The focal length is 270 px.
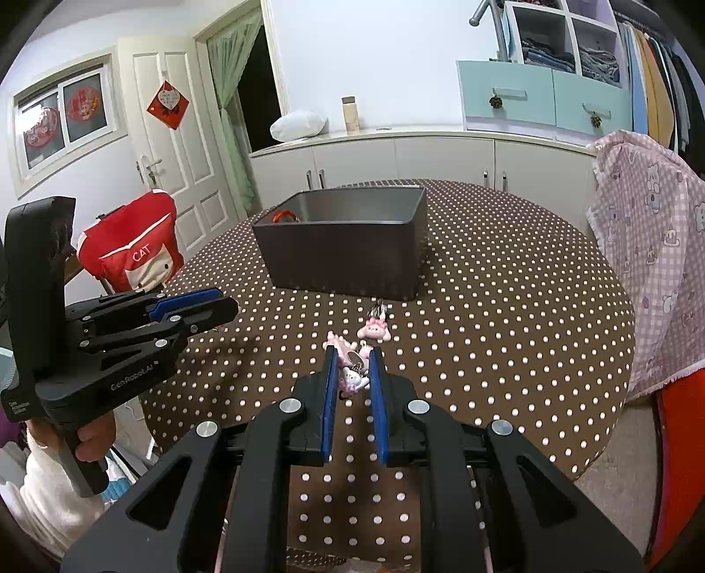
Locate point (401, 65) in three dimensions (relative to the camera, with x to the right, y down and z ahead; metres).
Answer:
(0.254, -1.124, 1.025)

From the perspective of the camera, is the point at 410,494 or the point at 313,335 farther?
the point at 313,335

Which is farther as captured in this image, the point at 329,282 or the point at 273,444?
the point at 329,282

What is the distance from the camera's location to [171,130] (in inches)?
54.30

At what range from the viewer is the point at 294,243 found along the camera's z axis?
8.60 inches

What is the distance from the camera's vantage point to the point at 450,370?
155 millimetres

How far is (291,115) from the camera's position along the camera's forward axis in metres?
1.275

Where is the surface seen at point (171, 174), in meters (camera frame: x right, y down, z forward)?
(-1.259, -0.792, 1.481)

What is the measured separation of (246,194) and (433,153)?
193.8 cm

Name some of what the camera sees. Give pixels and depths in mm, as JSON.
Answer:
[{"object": "white-faced charm", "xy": [350, 377], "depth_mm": 119}]

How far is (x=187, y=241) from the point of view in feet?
5.637

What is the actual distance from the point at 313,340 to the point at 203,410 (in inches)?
3.78

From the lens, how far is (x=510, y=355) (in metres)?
0.153

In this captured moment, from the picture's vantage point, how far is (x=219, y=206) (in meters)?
2.015

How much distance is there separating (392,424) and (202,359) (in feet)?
0.594

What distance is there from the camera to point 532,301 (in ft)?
0.605

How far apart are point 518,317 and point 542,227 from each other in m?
0.184

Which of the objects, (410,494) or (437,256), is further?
(437,256)
